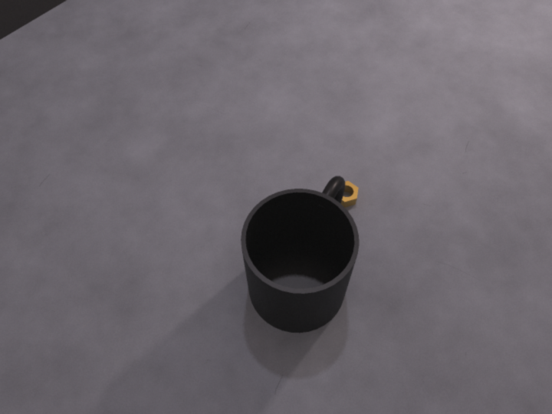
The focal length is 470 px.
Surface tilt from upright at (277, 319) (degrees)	0 degrees
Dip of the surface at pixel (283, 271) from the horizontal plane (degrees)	0 degrees
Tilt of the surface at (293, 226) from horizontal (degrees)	90 degrees
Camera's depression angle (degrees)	58 degrees
